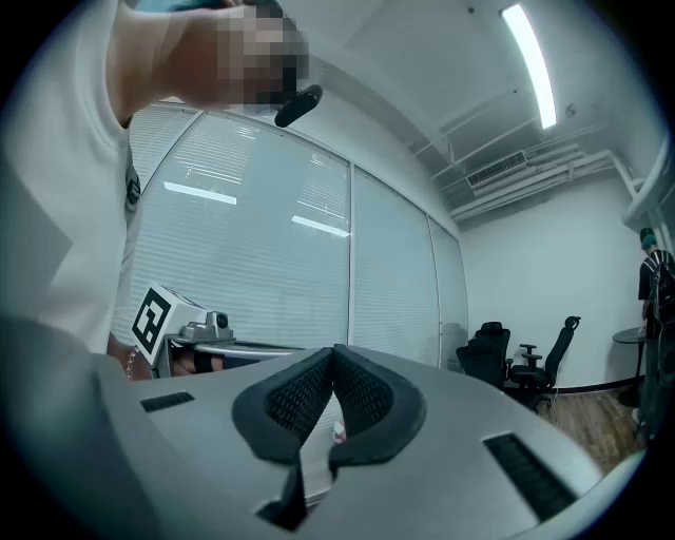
**Question:** Camera-wise, the spot at column 444, row 353 or the spot at column 450, row 201, which is closer? Use a full sentence.
**Answer:** Of the spot at column 444, row 353 and the spot at column 450, row 201, the shallower in depth is the spot at column 444, row 353.

**Question:** Which would the camera see as farther away: the spot at column 415, row 236 or the spot at column 227, row 145? Use a full sentence.
**Answer:** Out of the spot at column 415, row 236 and the spot at column 227, row 145, the one further from the camera is the spot at column 415, row 236.

**Question:** How far from the camera would you say the spot at column 391, row 300 is? A rough figure will do. Use a full sentence.
**Answer:** The camera is separated from the spot at column 391, row 300 by 1.1 metres.

**Question:** Between the spot at column 409, row 308 and the spot at column 416, row 220, which is nearer the lens? Use a full sentence.
**Answer:** Checking the spot at column 416, row 220 against the spot at column 409, row 308, the one with less depth is the spot at column 409, row 308.

